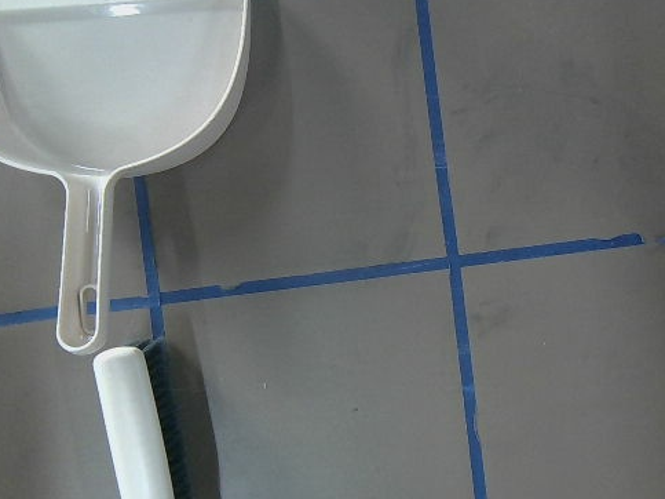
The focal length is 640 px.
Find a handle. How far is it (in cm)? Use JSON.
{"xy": [81, 334], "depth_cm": 46.5}
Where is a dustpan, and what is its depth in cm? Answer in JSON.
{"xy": [94, 86], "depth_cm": 51.5}
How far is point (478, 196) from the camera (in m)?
0.516
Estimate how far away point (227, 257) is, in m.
0.518
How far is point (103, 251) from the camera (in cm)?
45.8
